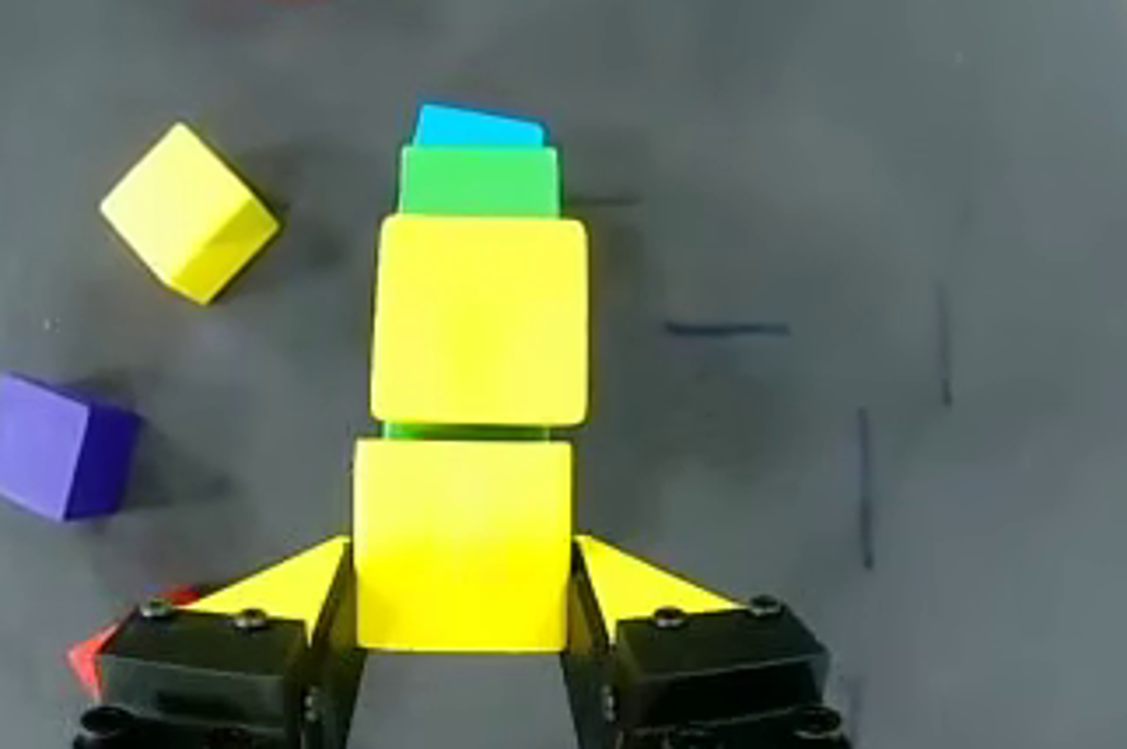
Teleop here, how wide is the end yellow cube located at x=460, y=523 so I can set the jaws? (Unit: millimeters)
Somewhere near 28 millimeters.

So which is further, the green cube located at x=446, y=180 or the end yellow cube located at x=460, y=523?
The green cube, it's more distant.

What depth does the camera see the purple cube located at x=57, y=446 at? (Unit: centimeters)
15.2 centimeters, roughly.

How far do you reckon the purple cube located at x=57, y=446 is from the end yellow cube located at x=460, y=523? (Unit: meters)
It's about 0.116 meters.

